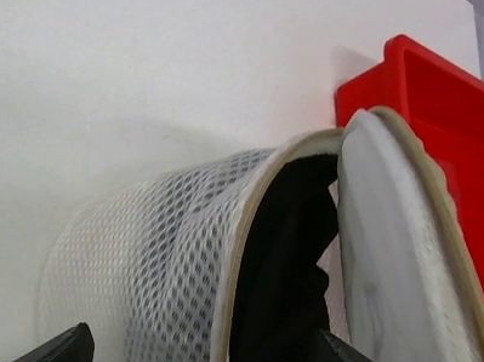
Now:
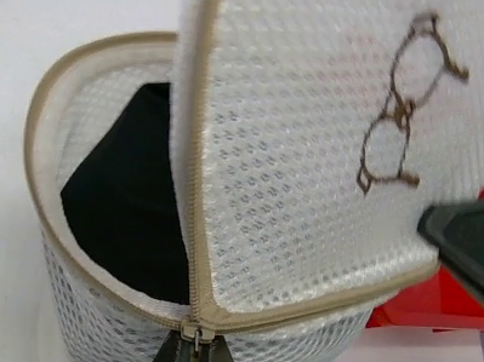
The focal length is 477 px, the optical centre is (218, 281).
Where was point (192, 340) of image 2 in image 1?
moved
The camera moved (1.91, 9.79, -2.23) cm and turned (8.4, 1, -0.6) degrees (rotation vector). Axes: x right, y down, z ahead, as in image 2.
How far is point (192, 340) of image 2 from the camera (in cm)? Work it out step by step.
Match in image 1: it moved, so can't triangulate
Depth ≈ 13.0 cm
